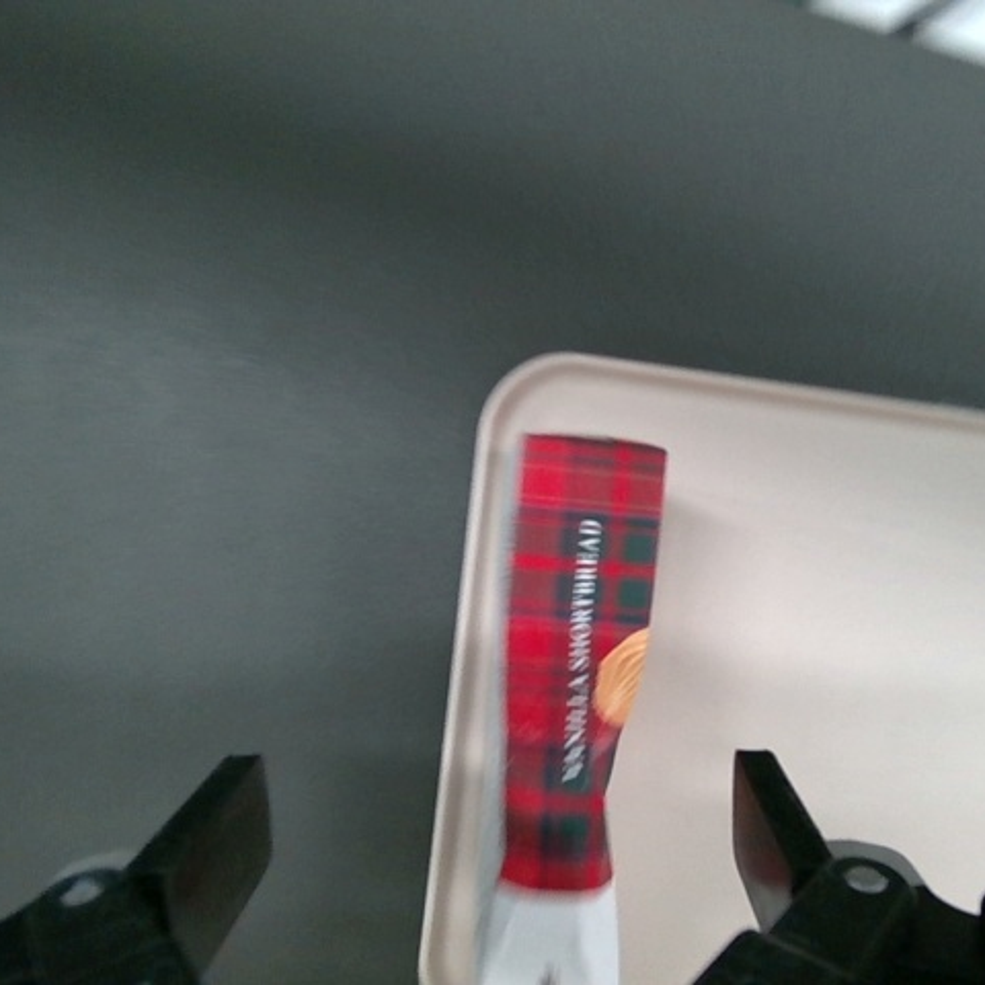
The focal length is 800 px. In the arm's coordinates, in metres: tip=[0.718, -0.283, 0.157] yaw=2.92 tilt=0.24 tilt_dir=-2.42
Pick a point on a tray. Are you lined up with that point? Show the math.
Tray: at (916, 614)
Spot straight below the gripper: (467, 650)
Gap right in the image: about 0.188 m
Gap up in the image: about 0.008 m
Image right, in the arm's axes = (cos(yaw), sin(yaw)) = (cos(2.92), sin(2.92)) = (-0.976, 0.220)
Image up, in the arm's axes = (-sin(yaw), cos(yaw)) = (-0.220, -0.976)
Move = gap right * image right + gap up * image up = 0.188 * (-0.976, 0.220) + 0.008 * (-0.220, -0.976) = (-0.185, 0.034) m
New position = tip + move = (0.718, -0.283) + (-0.185, 0.034) = (0.533, -0.249) m
Distance to move = sqrt((-0.185)^2 + 0.034^2) = 0.188 m
Lined up (within 0.02 m)? 0.188 >= 0.02, so no
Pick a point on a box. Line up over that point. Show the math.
Box: at (581, 667)
Spot straight below the gripper: (467, 650)
Gap right in the image: about 0.028 m
Gap up in the image: about 0.009 m, ignoring height (the point only appears below the landing spot because of the viewpoint)
Image right, in the arm's axes = (cos(yaw), sin(yaw)) = (cos(2.92), sin(2.92)) = (-0.976, 0.220)
Image up, in the arm's axes = (-sin(yaw), cos(yaw)) = (-0.220, -0.976)
Move = gap right * image right + gap up * image up = 0.028 * (-0.976, 0.220) + 0.009 * (-0.220, -0.976) = (-0.029, -0.003) m
New position = tip + move = (0.718, -0.283) + (-0.029, -0.003) = (0.689, -0.286) m
Distance to move = sqrt((-0.029)^2 + (-0.003)^2) = 0.029 m
Lined up before the move (within 0.02 m)? 0.029 >= 0.02, so no
